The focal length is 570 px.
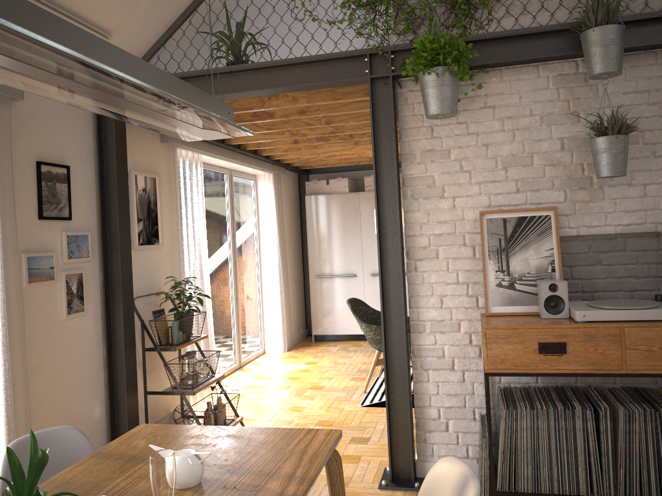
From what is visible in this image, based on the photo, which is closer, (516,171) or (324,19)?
(516,171)

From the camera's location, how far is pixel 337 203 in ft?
25.4

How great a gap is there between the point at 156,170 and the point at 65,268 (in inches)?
51.4

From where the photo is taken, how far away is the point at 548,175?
125 inches

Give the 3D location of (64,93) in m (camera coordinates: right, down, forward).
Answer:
(-0.65, -0.32, 1.39)

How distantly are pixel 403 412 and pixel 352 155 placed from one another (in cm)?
410

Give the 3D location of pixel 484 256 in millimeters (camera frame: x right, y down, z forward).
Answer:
(849, 183, 3166)

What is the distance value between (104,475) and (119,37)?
2.60 m

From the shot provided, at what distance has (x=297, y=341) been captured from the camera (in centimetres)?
779

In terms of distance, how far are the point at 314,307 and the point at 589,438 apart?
5286mm

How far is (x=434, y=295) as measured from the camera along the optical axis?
3.33 meters

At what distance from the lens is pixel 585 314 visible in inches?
108

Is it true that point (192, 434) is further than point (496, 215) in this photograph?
No

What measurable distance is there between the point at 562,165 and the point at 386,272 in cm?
115

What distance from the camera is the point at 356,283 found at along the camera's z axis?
766cm

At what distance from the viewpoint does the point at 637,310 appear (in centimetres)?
269

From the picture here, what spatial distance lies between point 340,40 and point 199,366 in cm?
342

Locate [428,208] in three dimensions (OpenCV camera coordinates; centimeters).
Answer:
(57, -9, 334)

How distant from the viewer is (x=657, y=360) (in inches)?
104

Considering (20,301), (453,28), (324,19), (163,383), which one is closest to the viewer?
(20,301)

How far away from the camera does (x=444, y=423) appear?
3307mm

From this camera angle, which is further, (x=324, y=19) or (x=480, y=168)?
(x=324, y=19)

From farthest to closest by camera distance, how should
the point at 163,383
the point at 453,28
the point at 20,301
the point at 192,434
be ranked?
the point at 163,383
the point at 453,28
the point at 20,301
the point at 192,434
